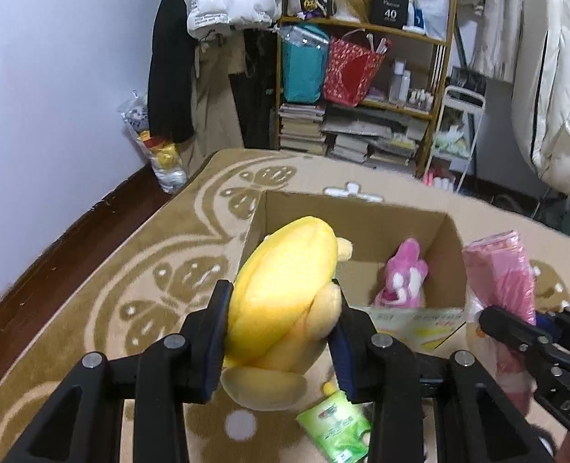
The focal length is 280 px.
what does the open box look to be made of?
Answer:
It looks like cardboard.
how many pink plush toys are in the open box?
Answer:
just one
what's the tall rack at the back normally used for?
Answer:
storing things on shelves
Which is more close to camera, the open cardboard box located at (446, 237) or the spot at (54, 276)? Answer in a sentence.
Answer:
For the open cardboard box located at (446, 237) versus the spot at (54, 276), closer to the camera is the open cardboard box located at (446, 237).
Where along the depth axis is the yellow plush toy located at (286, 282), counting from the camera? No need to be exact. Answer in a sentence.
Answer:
The yellow plush toy located at (286, 282) sits 9 cm from the camera.
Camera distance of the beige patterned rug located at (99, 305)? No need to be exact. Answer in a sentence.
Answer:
The beige patterned rug located at (99, 305) is at a depth of 33 cm.
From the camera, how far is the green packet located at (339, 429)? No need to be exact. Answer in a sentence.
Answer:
The depth at the green packet located at (339, 429) is 22 cm.
